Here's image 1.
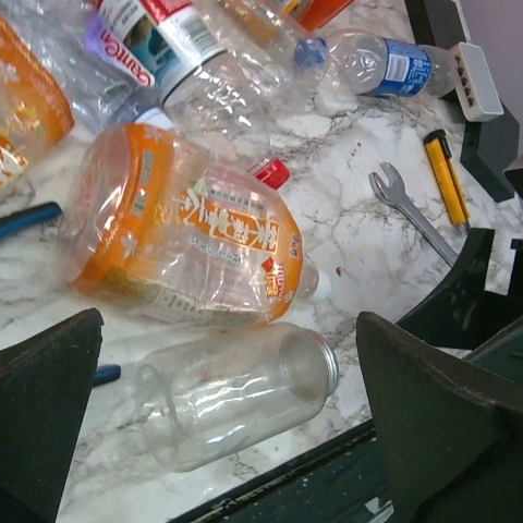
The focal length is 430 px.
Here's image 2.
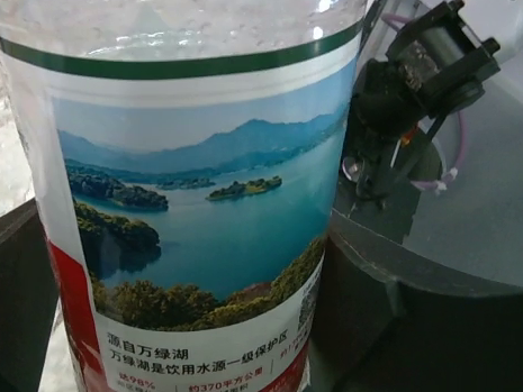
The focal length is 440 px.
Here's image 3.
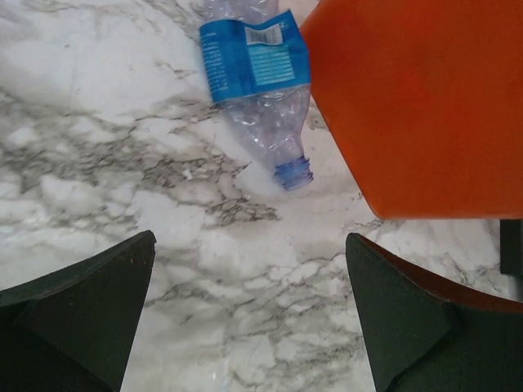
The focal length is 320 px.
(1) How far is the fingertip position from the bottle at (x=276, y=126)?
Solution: ~16.8 centimetres
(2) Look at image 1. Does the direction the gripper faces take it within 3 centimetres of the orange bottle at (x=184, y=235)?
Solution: no
